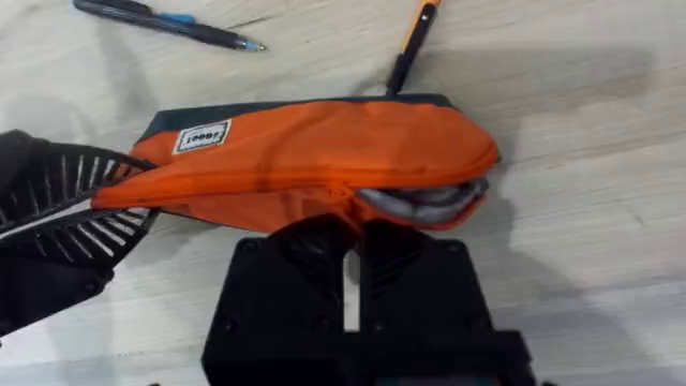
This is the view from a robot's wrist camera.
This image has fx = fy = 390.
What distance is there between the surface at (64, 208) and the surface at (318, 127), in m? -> 0.135 metres
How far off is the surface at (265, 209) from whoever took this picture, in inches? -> 8.6 inches
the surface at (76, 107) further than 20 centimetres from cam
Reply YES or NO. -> YES
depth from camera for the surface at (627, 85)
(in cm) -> 23.8 centimetres
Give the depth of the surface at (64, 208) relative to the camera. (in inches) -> 7.8 inches
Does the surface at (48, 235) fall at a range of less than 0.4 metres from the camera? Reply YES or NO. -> YES
